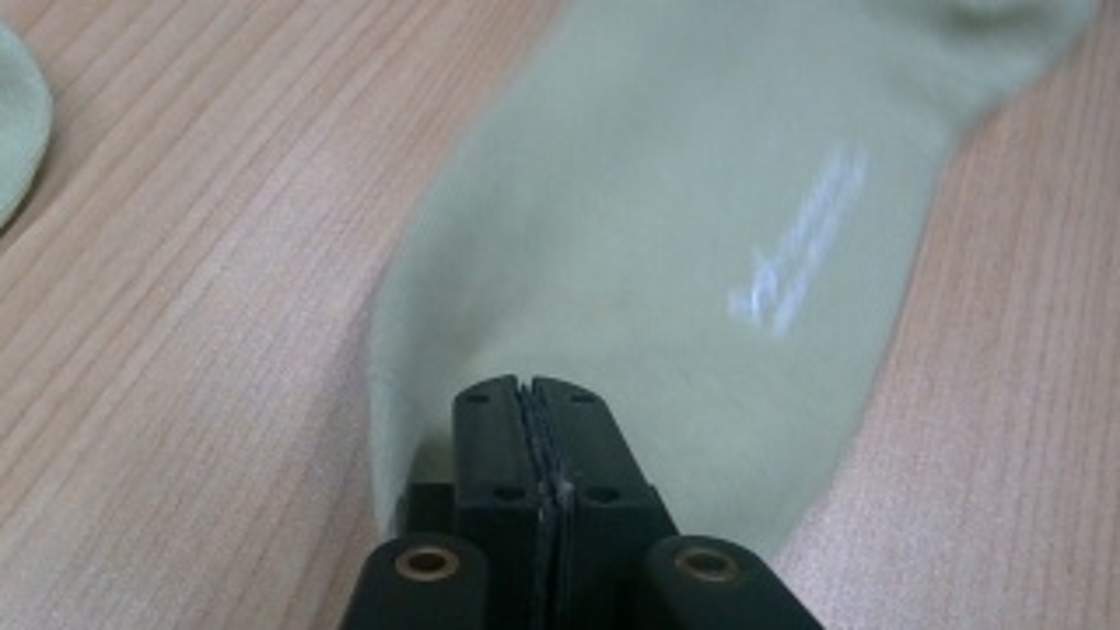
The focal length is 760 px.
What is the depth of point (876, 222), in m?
0.136
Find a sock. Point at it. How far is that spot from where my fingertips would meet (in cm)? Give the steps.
Where the fingertips would meet: at (516, 471), depth ≈ 11.4 cm
Sock: at (656, 253), depth ≈ 12.0 cm
Forward = object depth - fingertip depth = 12.0 - 11.4 = 0.6 cm
Right of the fingertips ≈ 2.3 cm
Down from the fingertips ≈ -3.4 cm
Straight-line distance = √(forward² + right² + down²) = √(0.6² + 2.3² + (-3.4)²) = 4.1 cm
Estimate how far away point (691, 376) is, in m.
0.105
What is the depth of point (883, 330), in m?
0.127
